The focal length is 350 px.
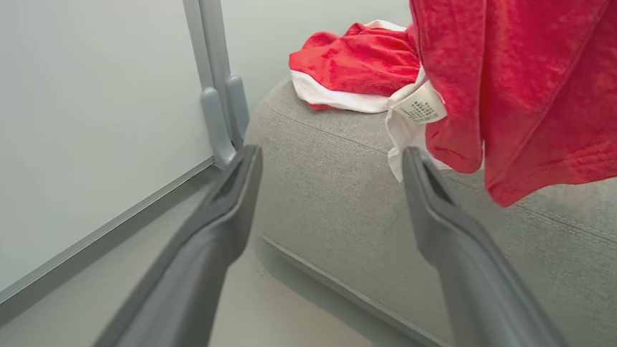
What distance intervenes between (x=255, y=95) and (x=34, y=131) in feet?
1.483

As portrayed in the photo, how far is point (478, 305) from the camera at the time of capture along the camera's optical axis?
6.8 cm

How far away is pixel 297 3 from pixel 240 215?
2.784 ft

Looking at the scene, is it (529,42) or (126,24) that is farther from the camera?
(126,24)

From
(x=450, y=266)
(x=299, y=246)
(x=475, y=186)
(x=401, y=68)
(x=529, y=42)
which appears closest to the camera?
(x=450, y=266)

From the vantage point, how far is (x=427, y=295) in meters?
0.404

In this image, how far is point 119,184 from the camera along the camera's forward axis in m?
0.654

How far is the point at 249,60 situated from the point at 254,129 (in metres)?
0.356

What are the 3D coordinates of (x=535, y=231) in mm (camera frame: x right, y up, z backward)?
(212, -54, -311)

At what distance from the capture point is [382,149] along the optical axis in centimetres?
38.9

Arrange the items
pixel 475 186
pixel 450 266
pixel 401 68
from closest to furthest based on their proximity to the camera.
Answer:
1. pixel 450 266
2. pixel 475 186
3. pixel 401 68

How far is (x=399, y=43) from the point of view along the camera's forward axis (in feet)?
1.412

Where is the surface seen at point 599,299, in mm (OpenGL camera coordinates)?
(258, -113, -289)

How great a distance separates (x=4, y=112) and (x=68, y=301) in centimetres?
34.1

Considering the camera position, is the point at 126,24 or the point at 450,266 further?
the point at 126,24

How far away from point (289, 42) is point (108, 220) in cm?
56.6

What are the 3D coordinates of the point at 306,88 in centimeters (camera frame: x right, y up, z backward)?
(-0.1, 11.0, -43.9)

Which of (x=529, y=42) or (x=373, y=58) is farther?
(x=373, y=58)

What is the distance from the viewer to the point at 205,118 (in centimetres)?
75.0

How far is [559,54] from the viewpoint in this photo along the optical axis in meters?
0.176

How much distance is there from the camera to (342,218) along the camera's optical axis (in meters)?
0.430

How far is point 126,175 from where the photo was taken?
25.92 inches

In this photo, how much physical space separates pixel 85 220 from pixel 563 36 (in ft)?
2.362
